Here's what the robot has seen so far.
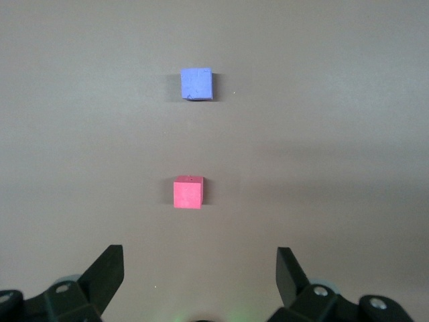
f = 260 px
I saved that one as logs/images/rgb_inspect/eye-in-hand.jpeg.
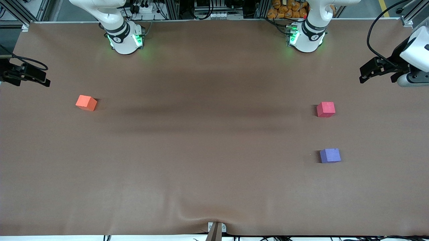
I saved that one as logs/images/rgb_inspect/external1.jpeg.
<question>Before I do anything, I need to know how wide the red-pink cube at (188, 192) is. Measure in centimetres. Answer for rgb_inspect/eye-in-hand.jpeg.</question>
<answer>6.6 centimeters</answer>
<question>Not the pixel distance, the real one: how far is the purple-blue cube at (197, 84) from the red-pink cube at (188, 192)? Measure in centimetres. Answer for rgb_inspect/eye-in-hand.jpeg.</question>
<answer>23.1 centimeters</answer>
